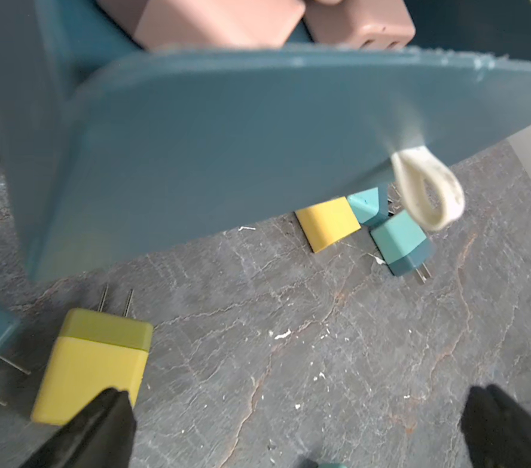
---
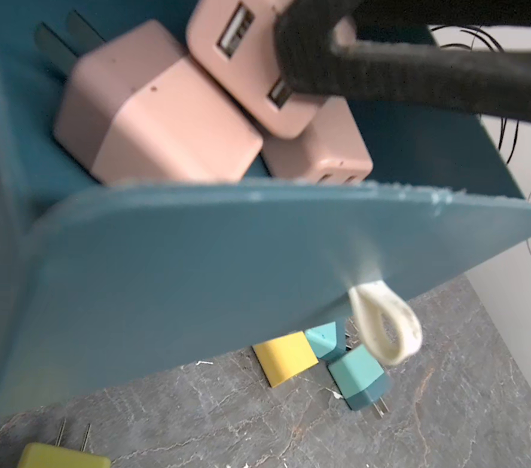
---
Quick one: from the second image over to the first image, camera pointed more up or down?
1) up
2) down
2
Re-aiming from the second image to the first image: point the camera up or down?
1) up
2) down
2
